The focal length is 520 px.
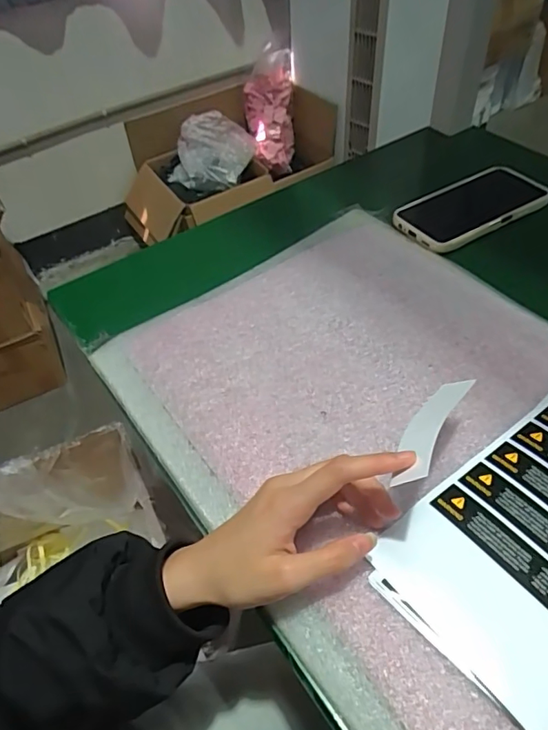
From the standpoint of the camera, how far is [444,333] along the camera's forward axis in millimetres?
440

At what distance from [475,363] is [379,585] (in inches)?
8.00

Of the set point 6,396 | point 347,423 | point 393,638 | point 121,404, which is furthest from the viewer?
point 6,396

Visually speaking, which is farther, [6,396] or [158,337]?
[6,396]

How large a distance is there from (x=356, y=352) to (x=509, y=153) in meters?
0.40

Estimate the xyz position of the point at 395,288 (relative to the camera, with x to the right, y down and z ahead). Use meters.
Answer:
(0.113, -0.070, 0.483)

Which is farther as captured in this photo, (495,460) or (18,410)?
(18,410)

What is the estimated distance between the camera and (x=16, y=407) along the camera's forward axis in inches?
57.32

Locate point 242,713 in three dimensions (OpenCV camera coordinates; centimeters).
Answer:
(-2.9, 32.3, 46.4)

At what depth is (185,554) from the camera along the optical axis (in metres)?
0.32

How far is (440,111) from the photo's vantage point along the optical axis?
2.394 ft

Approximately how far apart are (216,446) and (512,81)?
8.118ft

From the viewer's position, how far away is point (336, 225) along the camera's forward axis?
0.58 m

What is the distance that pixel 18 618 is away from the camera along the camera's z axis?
31.4 centimetres

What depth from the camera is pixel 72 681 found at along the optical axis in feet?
1.00

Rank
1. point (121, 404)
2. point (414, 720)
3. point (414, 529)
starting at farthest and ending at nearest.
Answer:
point (121, 404) → point (414, 529) → point (414, 720)

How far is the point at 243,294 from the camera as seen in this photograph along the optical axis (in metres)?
0.50

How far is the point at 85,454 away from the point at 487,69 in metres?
2.14

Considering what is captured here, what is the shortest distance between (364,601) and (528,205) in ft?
1.55

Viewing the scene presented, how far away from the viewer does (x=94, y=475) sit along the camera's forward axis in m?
0.91

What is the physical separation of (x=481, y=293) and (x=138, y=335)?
0.31 metres

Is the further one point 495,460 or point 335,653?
point 495,460

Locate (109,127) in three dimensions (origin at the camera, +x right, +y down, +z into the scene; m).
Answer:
(-0.525, -0.758, 1.706)
